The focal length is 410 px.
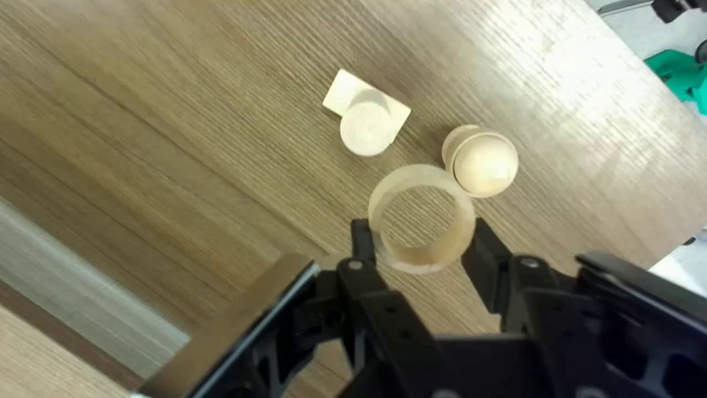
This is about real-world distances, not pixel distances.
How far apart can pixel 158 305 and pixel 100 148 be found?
0.163 m

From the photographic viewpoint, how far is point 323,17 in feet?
1.038

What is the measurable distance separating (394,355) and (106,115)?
370 millimetres

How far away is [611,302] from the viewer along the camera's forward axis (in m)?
0.116

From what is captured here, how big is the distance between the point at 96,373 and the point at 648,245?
440 mm

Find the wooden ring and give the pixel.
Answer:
[422, 259]

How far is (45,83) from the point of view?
1.147 feet

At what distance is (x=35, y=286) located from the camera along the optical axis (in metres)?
0.388

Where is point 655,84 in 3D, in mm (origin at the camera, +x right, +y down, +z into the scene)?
(232, -90, 313)

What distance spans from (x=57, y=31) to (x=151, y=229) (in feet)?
0.599

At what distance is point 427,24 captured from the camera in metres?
0.312

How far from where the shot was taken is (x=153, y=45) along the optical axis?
333 millimetres

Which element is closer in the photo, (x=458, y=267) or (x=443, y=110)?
(x=443, y=110)

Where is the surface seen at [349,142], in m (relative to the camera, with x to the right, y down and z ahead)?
(-0.003, -0.034, 0.239)

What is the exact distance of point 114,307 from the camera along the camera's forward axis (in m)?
0.403

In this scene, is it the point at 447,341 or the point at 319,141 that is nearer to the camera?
the point at 447,341

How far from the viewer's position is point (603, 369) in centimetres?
7.7

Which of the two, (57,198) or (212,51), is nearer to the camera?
(212,51)
